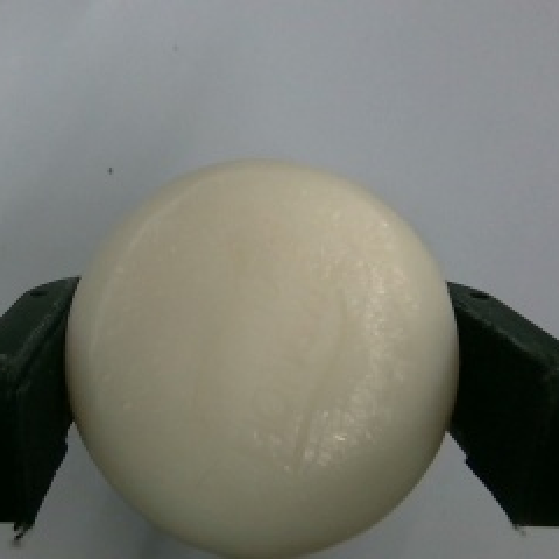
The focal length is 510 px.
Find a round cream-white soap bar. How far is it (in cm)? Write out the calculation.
Position in the image: (264, 334)
Edges: (125, 221), (402, 497)
Span in the image = √((402 - 125)² + (497 - 221)²) = 391 px
Actual span ≈ 5.8 cm
Distance from the camera = focal length · actual span / span in the image = 510 · 5.8 / 391 = 7.6 cm
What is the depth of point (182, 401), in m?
0.072
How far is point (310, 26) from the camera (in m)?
0.166
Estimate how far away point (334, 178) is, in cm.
8.2
